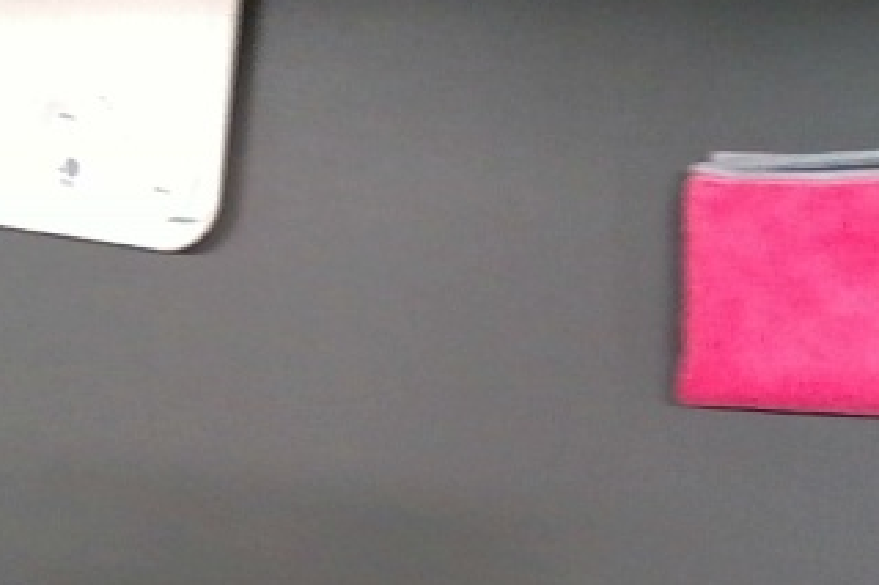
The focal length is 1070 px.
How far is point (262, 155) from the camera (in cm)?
60.1
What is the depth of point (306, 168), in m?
0.592
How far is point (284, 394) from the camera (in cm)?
61.1
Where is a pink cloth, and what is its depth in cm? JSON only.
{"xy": [825, 265], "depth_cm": 48.8}
